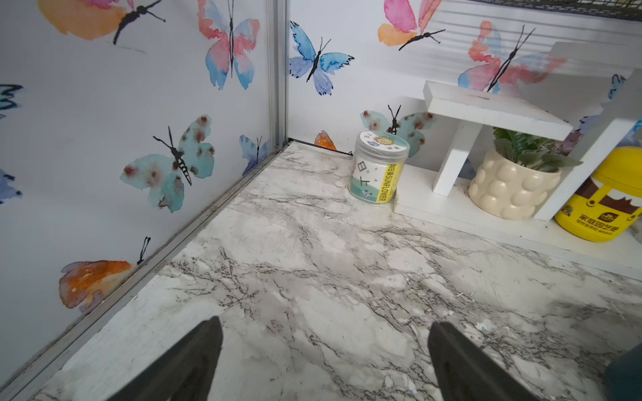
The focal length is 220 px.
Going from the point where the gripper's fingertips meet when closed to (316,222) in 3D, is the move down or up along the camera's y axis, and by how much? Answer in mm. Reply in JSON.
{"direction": "up", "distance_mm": 26}

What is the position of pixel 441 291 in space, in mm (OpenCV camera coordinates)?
(135, 94, 259)

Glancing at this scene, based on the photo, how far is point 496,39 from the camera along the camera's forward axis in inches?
14.40

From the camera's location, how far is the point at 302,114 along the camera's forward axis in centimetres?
51.9

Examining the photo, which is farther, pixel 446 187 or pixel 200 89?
pixel 446 187

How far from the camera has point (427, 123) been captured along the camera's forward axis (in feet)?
1.480

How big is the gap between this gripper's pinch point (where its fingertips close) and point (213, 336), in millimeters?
49

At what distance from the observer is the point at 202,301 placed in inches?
8.71

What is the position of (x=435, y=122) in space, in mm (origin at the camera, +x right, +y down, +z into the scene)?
(221, -152, 447)

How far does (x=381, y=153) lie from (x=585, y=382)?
29.3 centimetres

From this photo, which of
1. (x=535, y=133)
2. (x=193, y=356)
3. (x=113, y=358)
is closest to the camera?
(x=193, y=356)

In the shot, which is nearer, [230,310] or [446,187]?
[230,310]

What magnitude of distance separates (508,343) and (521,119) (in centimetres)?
22.2

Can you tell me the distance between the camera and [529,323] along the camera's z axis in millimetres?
242

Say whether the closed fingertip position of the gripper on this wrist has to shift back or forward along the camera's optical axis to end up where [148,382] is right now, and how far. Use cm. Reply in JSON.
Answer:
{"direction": "back", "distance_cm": 3.1}

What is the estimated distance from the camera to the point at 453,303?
0.250 m

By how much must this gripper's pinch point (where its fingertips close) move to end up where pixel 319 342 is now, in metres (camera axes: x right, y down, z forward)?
(-0.004, 0.067, 0.109)

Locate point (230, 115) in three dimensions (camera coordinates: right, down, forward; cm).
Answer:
(-17.0, -15.2, 40.8)

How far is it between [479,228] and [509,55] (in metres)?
0.275

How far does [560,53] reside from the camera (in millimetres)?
298

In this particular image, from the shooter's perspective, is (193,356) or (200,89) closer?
(193,356)

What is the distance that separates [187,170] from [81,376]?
0.253 metres

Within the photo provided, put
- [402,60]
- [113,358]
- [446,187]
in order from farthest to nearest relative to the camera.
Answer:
[402,60]
[446,187]
[113,358]

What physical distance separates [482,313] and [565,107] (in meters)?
0.380

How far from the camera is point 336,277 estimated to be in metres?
0.258

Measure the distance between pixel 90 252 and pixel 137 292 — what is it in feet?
0.289

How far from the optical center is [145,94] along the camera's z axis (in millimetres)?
273
